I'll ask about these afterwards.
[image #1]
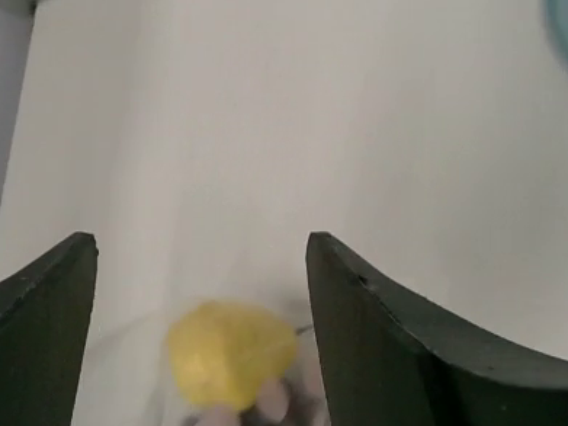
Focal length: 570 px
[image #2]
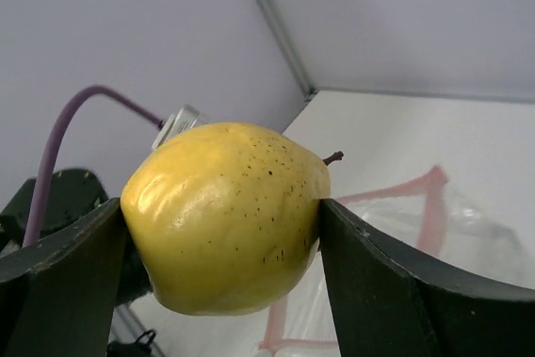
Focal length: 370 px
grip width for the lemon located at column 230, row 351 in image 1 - 91 millimetres.
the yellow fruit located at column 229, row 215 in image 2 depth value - 115 millimetres.
